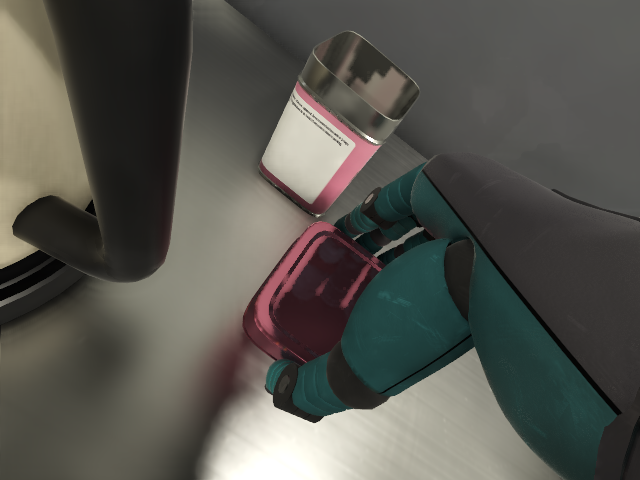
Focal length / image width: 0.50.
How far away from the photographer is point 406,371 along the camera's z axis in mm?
87

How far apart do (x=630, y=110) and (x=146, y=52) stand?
43.0cm

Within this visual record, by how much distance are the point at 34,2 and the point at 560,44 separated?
38.8 centimetres

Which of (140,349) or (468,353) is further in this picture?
(468,353)

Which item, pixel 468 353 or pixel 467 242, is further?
pixel 468 353

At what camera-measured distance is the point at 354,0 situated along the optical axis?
35.0 cm

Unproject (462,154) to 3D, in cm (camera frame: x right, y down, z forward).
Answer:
(4.9, -2.9, 11.5)

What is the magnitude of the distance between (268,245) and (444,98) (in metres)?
0.273

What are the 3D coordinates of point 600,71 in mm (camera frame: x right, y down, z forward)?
(261, -157, 309)

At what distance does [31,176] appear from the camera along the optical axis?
133mm

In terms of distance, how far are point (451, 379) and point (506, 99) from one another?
29.1 centimetres

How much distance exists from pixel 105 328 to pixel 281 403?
124mm

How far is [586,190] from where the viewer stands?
0.383 metres

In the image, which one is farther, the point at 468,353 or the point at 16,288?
the point at 468,353

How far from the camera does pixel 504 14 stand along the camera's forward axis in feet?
1.016

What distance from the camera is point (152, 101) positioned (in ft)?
0.218

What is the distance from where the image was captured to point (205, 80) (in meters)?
0.318

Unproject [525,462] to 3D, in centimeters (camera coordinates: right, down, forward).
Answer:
(16.6, 17.9, 26.8)

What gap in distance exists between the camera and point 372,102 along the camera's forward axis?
279 mm

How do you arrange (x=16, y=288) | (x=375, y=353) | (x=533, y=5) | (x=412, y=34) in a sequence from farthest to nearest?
1. (x=412, y=34)
2. (x=533, y=5)
3. (x=16, y=288)
4. (x=375, y=353)

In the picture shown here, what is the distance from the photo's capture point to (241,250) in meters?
0.246

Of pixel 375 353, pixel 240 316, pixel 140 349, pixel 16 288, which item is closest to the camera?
pixel 375 353

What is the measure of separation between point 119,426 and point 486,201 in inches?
7.68
